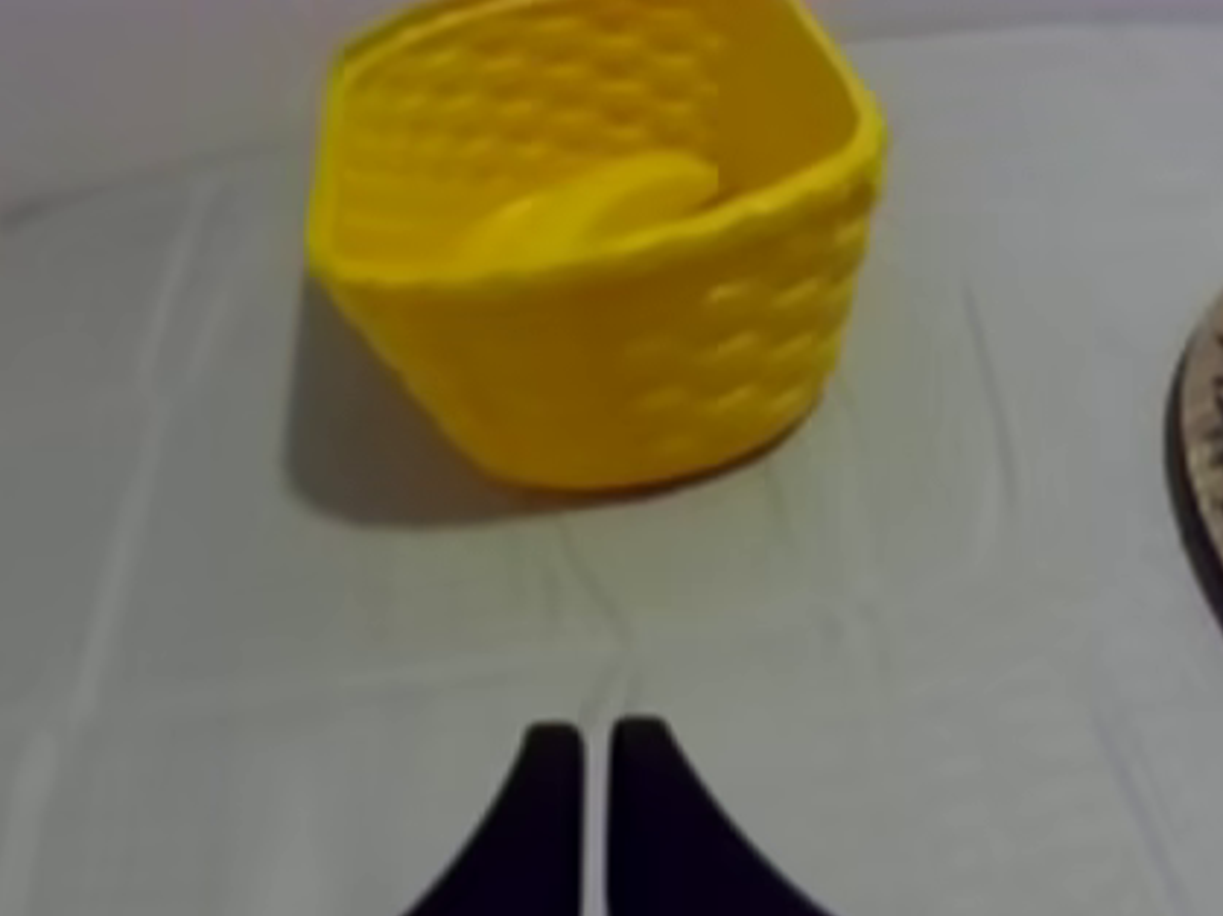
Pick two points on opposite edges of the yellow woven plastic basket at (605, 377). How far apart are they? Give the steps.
Actual size ≈ 18.0 cm
Edge pixels: (307, 245), (868, 245)
Size in the image = 868 − 307 = 561 px
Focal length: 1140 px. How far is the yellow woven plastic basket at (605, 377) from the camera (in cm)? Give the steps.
Depth = focal length × actual size ÷ size in the image = 1140 × 18.0 ÷ 561 = 36.6 cm
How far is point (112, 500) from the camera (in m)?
0.46
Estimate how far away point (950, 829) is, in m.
0.29
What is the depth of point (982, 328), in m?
0.43
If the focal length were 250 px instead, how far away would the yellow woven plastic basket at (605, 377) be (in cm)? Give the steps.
Depth = focal length × actual size ÷ size in the image = 250 × 18.0 ÷ 561 = 8.0 cm
